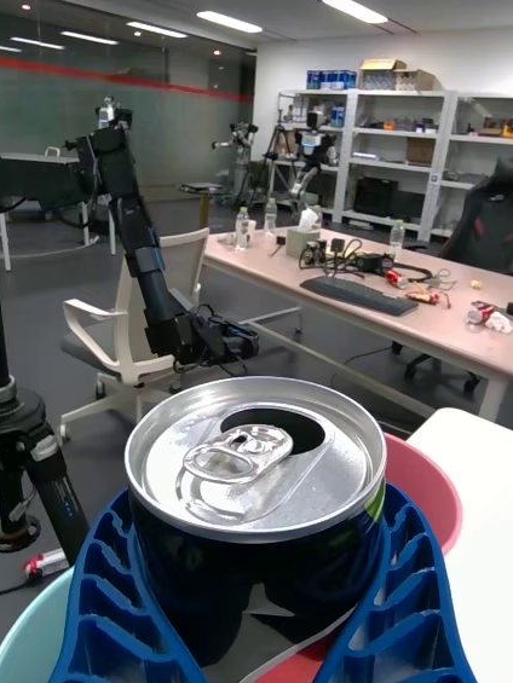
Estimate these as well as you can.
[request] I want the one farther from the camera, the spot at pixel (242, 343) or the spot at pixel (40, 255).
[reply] spot at pixel (40, 255)
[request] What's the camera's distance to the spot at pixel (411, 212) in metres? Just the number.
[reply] 6.92
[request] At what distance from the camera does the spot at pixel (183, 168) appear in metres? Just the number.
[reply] 7.56
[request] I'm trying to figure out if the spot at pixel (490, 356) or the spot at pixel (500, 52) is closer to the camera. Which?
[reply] spot at pixel (490, 356)
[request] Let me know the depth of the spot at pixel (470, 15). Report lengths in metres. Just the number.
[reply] 5.41
